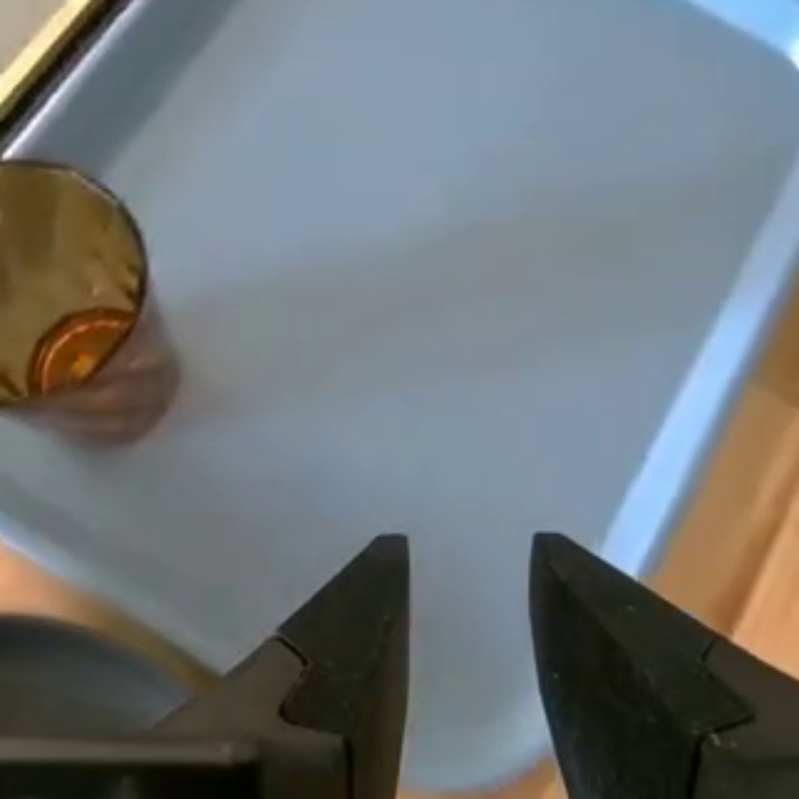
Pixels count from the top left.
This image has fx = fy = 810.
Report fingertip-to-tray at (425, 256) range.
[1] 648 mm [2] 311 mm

2

